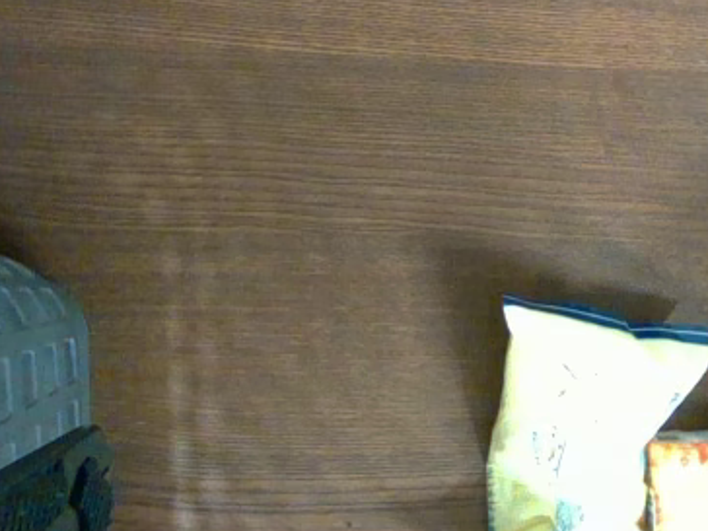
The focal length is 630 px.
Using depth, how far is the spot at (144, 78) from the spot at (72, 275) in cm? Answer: 12.0 centimeters
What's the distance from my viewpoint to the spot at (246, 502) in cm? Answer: 38.1 centimeters
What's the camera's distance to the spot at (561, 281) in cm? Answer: 37.0 centimeters
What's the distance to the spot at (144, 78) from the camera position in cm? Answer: 37.8 centimeters
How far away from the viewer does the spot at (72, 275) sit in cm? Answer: 38.2 centimeters
